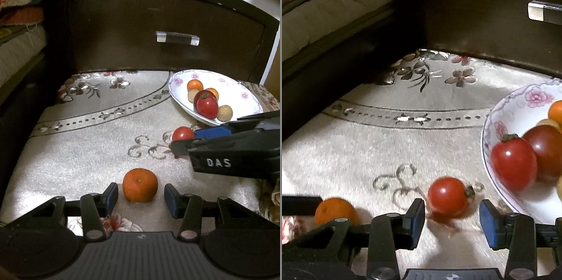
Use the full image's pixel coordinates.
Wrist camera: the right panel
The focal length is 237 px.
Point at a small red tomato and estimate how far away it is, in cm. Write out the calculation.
Pixel: (448, 196)
Opposite edges: (442, 177), (452, 218)
Apparent span = √((452 - 442)² + (218 - 177)²) = 42 px
Real span ≈ 3.0 cm
Depth = focal length · real span / apparent span = 237 · 3.0 / 42 = 16.9 cm
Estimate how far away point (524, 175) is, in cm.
13.8
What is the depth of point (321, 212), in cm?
14.8
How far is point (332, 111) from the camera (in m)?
0.281
